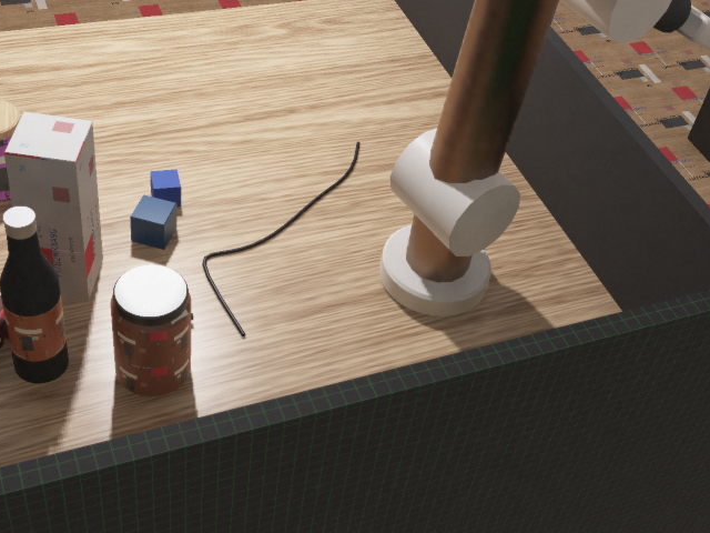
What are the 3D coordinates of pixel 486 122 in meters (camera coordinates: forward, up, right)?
(1.136, 0.159, 0.146)

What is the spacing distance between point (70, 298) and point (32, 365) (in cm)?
13.7

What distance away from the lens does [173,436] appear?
0.69m

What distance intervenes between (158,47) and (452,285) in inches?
26.37

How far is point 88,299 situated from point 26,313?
17.8 cm

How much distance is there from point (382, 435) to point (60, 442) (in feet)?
1.62

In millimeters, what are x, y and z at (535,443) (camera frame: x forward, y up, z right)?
(880, -152, 155)

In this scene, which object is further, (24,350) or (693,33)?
(693,33)

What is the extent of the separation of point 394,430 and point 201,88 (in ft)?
3.11

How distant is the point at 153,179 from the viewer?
4.528ft

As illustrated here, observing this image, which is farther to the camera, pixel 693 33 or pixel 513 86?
pixel 693 33

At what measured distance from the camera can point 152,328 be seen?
1.09m

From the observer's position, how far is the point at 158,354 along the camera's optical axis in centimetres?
112.1

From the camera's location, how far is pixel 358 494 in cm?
82.3

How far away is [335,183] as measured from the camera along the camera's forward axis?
146.5 centimetres

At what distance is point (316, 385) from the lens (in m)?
1.22

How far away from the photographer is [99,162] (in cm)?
144.4

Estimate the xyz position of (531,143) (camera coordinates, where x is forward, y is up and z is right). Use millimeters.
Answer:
(1496, 179, 258)

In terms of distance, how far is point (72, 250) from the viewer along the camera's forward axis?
47.51 inches

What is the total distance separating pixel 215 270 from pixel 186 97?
0.36 meters
